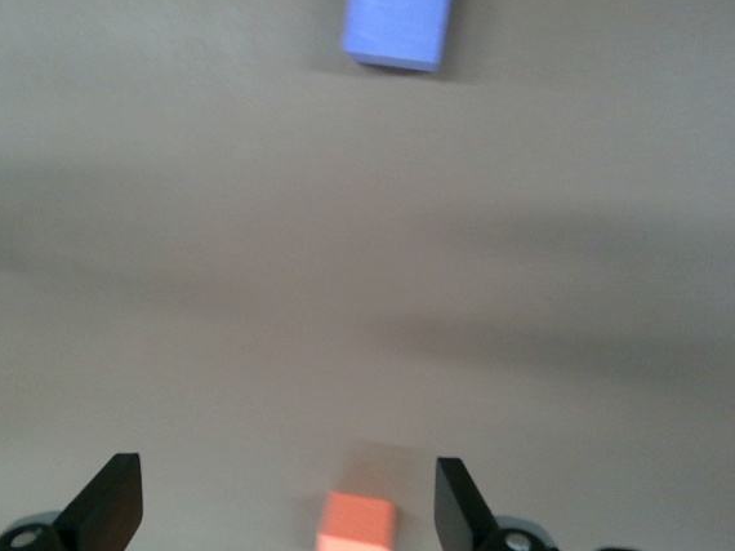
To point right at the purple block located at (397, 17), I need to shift 56 millimeters right and 206 millimeters up.
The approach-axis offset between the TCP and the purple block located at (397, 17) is 164 millimeters.
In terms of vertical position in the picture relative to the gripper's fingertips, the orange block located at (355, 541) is further down.
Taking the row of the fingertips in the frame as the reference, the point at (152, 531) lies below it.
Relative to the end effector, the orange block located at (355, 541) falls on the right.
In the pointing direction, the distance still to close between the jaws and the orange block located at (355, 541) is 256 millimeters.
